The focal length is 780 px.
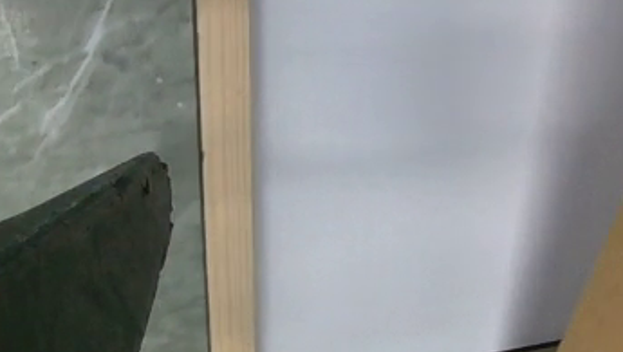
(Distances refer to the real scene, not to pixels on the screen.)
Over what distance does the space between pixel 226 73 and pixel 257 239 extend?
0.073m

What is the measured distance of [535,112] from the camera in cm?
28.6

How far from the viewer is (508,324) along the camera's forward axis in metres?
0.339

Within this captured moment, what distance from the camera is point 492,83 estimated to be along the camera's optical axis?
0.909 ft

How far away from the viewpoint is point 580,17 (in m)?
0.271

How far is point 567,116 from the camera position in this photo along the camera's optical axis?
0.951ft

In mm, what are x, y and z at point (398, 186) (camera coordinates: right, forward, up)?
(33, 292, -4)

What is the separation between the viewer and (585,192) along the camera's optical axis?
312 mm

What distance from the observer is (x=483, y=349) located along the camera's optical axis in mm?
343

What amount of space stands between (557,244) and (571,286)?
2.7 centimetres

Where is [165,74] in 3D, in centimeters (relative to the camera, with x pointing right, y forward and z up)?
(-4.5, 25.3, 3.2)

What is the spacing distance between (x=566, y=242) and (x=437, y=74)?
10.4 centimetres

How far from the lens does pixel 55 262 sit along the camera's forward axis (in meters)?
0.110

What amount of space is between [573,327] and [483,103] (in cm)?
8.4

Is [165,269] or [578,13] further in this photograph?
[165,269]

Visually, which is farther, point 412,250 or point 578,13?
point 412,250

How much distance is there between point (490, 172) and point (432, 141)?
30 mm

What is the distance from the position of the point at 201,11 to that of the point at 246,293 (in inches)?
4.00

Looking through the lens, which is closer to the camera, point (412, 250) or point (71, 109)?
point (71, 109)

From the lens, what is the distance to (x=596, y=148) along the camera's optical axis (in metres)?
0.301

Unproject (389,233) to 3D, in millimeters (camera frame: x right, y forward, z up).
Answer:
(31, 301, -22)
